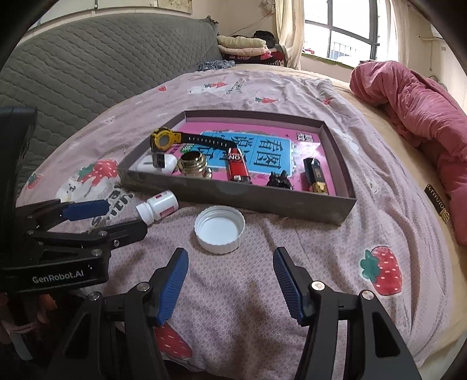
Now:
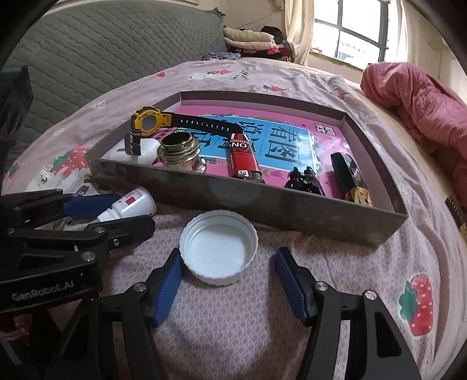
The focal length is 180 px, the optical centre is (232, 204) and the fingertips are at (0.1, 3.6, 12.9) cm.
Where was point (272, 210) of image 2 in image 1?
[256, 200]
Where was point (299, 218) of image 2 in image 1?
[275, 205]
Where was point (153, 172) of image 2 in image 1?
[174, 179]
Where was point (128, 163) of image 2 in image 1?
[155, 173]
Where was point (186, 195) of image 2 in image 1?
[199, 193]
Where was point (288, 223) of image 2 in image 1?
[267, 208]
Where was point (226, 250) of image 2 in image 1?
[225, 231]
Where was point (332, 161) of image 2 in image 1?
[304, 164]
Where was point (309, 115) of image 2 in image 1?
[293, 126]
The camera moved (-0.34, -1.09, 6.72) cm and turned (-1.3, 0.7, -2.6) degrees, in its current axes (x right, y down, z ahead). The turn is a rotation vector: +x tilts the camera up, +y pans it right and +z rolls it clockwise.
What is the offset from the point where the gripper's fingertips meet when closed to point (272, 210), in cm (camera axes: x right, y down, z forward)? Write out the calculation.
Match in image 1: (256, 200)
Lens distortion: small
Corrected for the turn = (256, 200) rotated by (1.3, -0.7, 2.6) degrees = (254, 197)
Shift in x = 254 - 272 = -18 px
Pixels from centre = 254 - 232 = 22 px
Depth = (focal length * move right - pixels from centre * move ahead) / shift = (180 * (-0.34) - 22 * 6.72) / (-18) = (-61.2 - 147.84) / (-18) = -209.04 / (-18) = 11.6 cm
Right of the camera = (x - centre x) * depth / focal length = (272 - 232) * 11.6 / 180 = 2.6 cm
Down from the camera = (y - centre y) * depth / focal length = (210 - 204) * 11.6 / 180 = 0.4 cm
From the fingertips = (right, down, depth) - fingertips = (2.6, 0.4, 11.6) - (0.1, 3.6, 12.9) = (2.5, -3.2, -1.3) cm
Between the fingers? no
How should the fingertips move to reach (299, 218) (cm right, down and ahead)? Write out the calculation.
Match in image 1: (275, 205)
Lens distortion: too large to triangulate
Depth: about 11.2 cm
Right of the camera: about 4.4 cm
Down from the camera: about 0.9 cm
From the fingertips = (right, down, depth) - fingertips = (4.4, 0.9, 11.2) - (0.1, 3.6, 12.9) = (4.3, -2.7, -1.7) cm
Between the fingers? no
